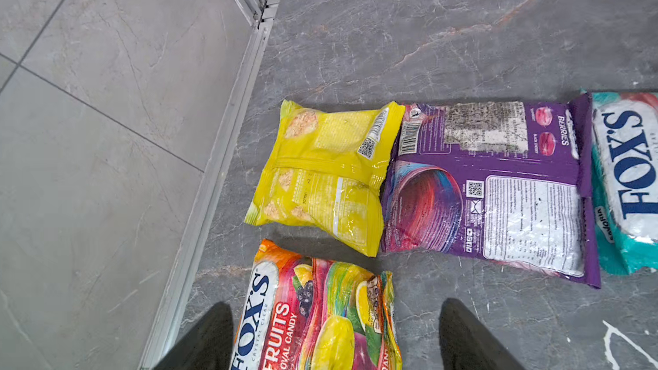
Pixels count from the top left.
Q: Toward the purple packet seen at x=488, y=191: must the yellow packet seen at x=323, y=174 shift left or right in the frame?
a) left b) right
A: b
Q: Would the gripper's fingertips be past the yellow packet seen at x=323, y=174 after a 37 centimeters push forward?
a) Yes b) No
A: a
